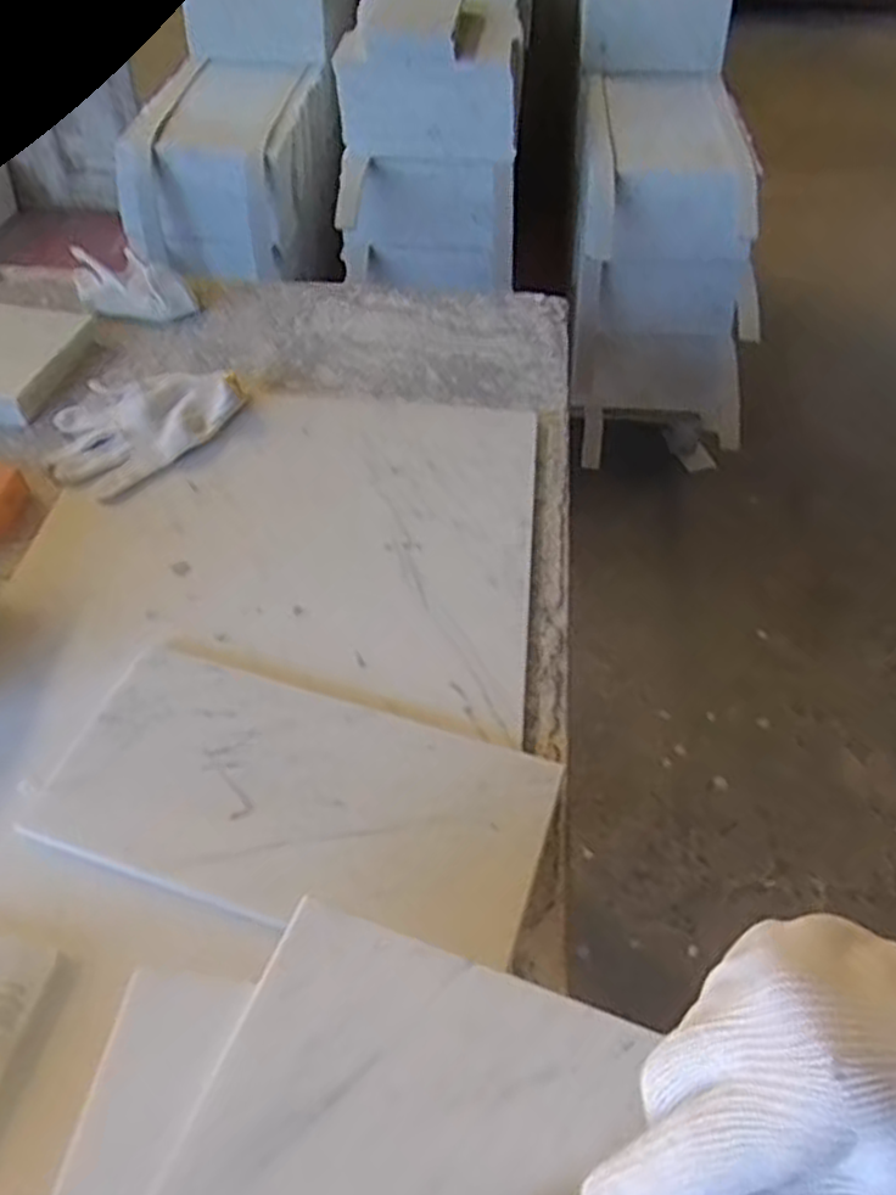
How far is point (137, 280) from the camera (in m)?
0.918
